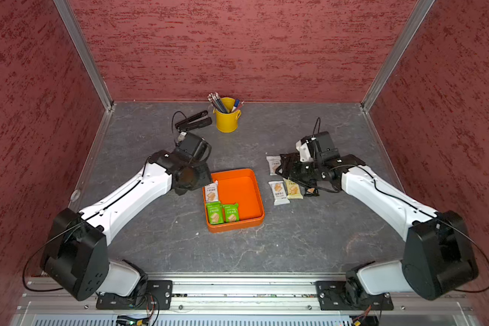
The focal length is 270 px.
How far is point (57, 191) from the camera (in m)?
0.904
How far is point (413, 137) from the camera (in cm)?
97.5
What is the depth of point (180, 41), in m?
1.025
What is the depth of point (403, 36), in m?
0.983
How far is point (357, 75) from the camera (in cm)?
116.4
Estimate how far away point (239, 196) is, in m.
0.943
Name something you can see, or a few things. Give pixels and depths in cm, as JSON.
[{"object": "green cookie packet", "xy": [231, 210], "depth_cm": 89.8}, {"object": "white cookie packet front", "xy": [278, 190], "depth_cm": 94.6}, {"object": "green cookie packet", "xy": [215, 208], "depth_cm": 88.3}, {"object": "black stapler", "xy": [202, 119], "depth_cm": 114.9}, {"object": "pens in cup", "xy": [214, 97], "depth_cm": 101.6}, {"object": "yellow pen cup", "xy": [226, 122], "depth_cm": 109.3}]
